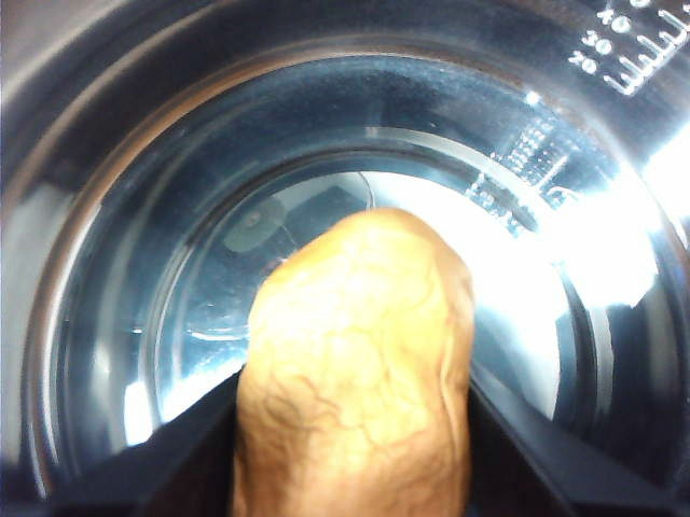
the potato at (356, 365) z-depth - 8.5 centimeters
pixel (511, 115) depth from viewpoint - 14.1 centimeters
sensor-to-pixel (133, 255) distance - 15.6 centimeters
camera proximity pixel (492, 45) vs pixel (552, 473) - pixel (552, 473)
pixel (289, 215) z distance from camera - 16.4 centimeters
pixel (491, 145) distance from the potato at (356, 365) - 9.4 centimeters
